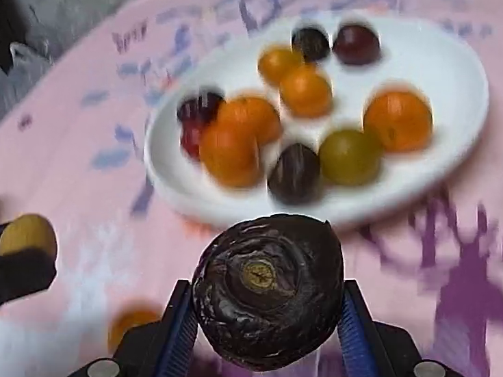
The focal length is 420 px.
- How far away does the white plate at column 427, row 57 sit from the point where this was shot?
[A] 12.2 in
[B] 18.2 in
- [A] 12.2 in
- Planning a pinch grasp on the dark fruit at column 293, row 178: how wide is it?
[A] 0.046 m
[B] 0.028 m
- [B] 0.028 m
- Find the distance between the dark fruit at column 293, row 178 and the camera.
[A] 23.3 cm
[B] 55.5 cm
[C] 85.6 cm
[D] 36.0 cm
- [A] 23.3 cm
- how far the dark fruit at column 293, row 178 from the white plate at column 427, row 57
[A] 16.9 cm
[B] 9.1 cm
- [A] 16.9 cm
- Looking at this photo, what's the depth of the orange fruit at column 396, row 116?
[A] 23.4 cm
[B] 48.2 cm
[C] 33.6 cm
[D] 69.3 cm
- [A] 23.4 cm
